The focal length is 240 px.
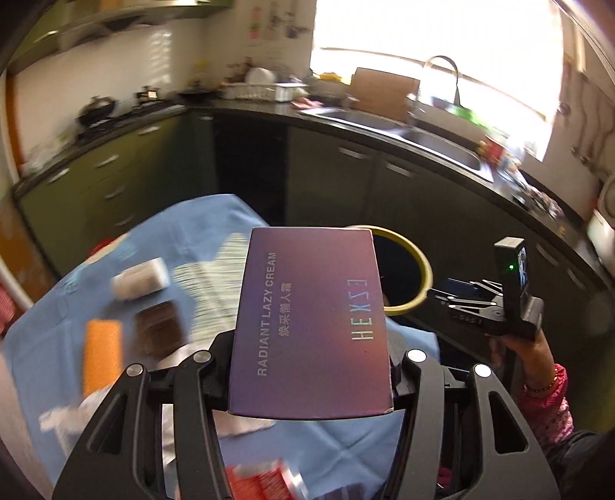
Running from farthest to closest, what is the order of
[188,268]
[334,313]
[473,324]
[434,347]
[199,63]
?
[199,63] > [188,268] > [434,347] > [473,324] > [334,313]

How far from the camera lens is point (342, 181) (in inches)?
35.26

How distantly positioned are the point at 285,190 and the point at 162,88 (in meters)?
1.486

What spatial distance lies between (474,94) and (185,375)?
1365 millimetres

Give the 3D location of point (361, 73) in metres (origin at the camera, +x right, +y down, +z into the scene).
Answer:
(0.309, -0.999, 1.006)

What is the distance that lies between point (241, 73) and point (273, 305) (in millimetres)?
1861

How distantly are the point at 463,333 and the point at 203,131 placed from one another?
183.6 cm

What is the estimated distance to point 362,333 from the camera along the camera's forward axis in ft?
0.249

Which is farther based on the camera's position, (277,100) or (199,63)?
(199,63)

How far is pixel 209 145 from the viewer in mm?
1292

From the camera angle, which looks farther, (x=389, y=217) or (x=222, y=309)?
(x=389, y=217)

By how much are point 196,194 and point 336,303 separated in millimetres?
1840

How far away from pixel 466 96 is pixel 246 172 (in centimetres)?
125.4

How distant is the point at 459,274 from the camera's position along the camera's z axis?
0.768 metres

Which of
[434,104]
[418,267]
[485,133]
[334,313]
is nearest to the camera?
[334,313]

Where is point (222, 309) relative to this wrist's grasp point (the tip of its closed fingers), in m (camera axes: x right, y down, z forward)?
(-0.115, 0.043, 0.178)

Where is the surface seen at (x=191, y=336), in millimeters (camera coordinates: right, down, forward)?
(-149, 109, 271)

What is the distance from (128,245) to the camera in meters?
0.346

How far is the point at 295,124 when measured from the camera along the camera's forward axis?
0.861 m

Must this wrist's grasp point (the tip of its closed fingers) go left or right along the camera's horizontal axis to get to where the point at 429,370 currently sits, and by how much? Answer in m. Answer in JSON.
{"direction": "right", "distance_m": 0.042}

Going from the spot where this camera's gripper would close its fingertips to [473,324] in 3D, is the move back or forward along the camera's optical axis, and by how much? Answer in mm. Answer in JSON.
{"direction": "forward", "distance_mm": 90}

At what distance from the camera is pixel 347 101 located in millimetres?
1076

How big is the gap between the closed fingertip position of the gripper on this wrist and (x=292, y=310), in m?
0.053

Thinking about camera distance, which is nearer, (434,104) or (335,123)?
(335,123)

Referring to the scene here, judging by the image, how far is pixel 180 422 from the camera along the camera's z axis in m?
0.043

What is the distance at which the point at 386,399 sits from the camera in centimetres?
6.2

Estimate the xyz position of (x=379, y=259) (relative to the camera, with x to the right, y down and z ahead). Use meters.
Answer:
(0.191, 0.014, 0.586)
